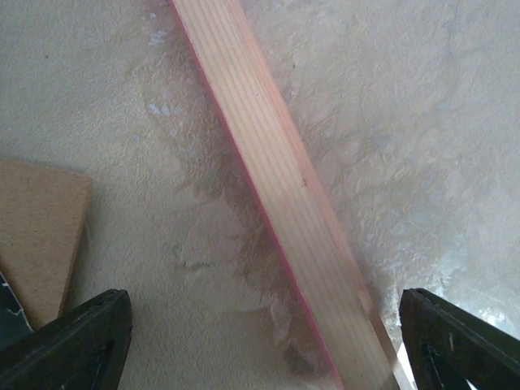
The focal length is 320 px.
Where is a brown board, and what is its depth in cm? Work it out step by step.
Position in the image: (36, 227)
Endpoints: (24, 310), (47, 166)
Size in pixels = √((47 − 24)² + (310 − 166)²) = 146 px
Actual size ≈ 4.2 cm
Depth = focal length × actual size ÷ size in pixels = 320 × 4.2 ÷ 146 = 9.2 cm
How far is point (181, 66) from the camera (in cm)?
10.6
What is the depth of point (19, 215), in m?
0.093
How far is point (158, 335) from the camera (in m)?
0.099
